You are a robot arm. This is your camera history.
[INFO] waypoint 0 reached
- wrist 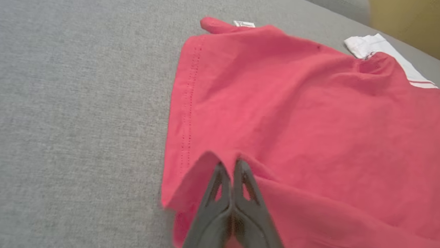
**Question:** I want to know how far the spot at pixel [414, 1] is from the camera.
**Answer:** 59.7 cm

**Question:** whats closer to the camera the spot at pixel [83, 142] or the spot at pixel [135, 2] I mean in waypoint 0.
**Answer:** the spot at pixel [83, 142]

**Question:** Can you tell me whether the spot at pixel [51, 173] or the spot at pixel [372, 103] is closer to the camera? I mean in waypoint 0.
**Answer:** the spot at pixel [51, 173]

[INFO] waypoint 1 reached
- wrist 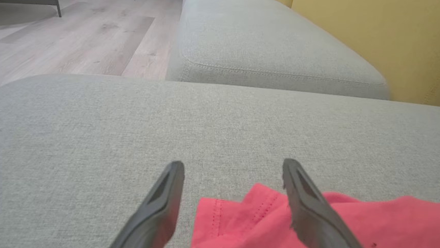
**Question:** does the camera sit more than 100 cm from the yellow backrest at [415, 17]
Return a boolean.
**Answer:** false

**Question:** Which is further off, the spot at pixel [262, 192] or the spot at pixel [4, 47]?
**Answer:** the spot at pixel [4, 47]

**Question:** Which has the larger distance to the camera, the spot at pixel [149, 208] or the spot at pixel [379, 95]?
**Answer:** the spot at pixel [379, 95]

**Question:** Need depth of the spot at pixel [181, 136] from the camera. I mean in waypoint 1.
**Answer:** 25.1 cm

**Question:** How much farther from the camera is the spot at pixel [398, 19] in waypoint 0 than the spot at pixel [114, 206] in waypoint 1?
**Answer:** 45.5 cm

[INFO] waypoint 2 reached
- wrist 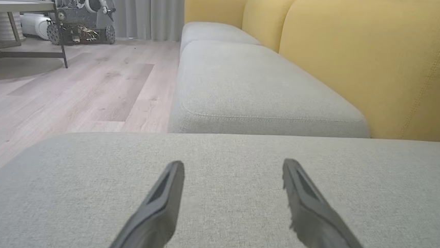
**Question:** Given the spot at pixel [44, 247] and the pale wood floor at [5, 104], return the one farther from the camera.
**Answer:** the pale wood floor at [5, 104]

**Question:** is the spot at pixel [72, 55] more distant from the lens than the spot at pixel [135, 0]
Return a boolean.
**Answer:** false

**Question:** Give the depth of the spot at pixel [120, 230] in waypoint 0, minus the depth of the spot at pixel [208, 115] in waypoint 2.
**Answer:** -48.1 cm

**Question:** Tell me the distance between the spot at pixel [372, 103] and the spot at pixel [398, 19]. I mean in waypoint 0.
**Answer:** 51.9 cm

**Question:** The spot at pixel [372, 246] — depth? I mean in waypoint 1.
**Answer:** 14.0 cm

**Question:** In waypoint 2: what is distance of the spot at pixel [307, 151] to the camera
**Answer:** 40.7 cm

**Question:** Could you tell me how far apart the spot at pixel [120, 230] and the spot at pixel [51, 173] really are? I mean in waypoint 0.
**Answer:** 5.4 cm

